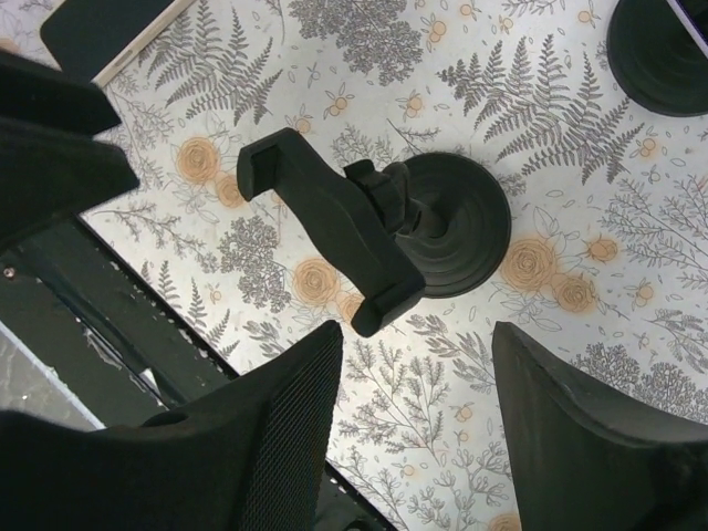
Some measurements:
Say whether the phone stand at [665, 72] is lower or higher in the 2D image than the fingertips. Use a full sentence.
The phone stand at [665, 72] is higher in the 2D image.
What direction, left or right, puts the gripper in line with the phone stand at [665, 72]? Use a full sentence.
In this image, the phone stand at [665, 72] sits on the gripper's right.
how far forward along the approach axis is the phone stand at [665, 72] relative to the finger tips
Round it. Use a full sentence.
Only counting the approach direction, the phone stand at [665, 72] is forward of the fingertip plane by 24 centimeters.
